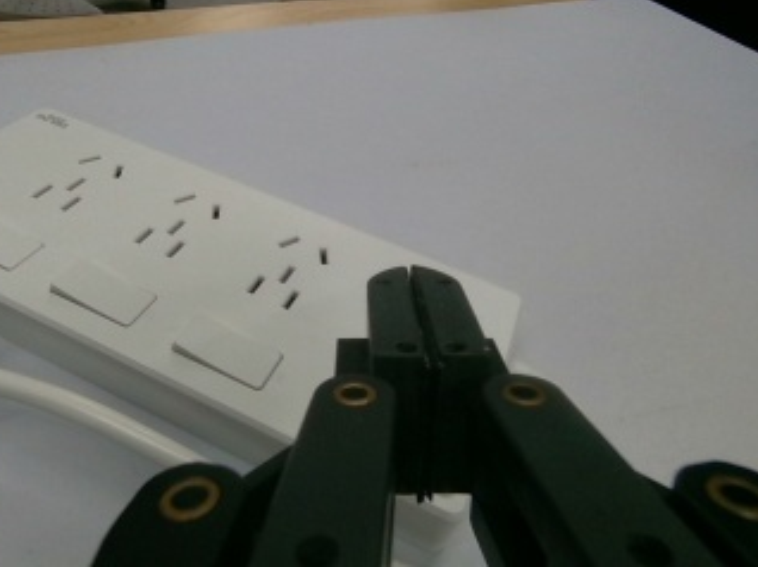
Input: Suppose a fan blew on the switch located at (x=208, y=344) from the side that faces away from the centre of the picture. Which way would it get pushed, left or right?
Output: right
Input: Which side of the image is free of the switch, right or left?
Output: right
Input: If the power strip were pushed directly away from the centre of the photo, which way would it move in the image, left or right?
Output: left
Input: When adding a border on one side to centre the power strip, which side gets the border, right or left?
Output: left
